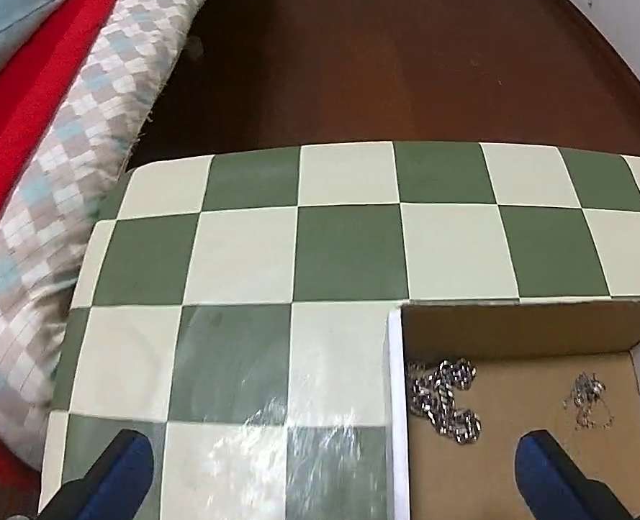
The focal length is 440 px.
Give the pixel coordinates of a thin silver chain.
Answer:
[588, 400]

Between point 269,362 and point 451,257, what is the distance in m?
0.137

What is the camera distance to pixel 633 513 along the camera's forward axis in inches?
7.10

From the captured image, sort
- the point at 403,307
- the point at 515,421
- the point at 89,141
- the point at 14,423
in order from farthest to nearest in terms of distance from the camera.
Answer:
the point at 89,141
the point at 14,423
the point at 515,421
the point at 403,307

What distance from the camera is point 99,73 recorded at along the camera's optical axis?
448 millimetres

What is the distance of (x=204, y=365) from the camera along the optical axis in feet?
0.847

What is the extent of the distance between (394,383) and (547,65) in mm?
1348

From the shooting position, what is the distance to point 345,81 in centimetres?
110.4

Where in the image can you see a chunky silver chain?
(444, 400)

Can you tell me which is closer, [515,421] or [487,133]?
[515,421]

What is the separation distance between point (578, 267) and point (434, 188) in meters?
0.121

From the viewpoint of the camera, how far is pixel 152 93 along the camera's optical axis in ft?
1.627

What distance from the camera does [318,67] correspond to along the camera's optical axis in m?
1.150

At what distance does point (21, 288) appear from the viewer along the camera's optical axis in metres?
0.296

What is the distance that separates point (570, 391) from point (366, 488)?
13.6cm

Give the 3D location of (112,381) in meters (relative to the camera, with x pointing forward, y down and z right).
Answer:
(0.256, 0.076, -0.135)

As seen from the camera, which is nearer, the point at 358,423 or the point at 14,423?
the point at 358,423

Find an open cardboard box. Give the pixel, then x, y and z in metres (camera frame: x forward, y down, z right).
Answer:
(399, 428), at (0.165, 0.066, 0.031)

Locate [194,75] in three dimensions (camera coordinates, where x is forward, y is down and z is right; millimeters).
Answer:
(1190, -551, -370)

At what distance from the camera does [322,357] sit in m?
0.256
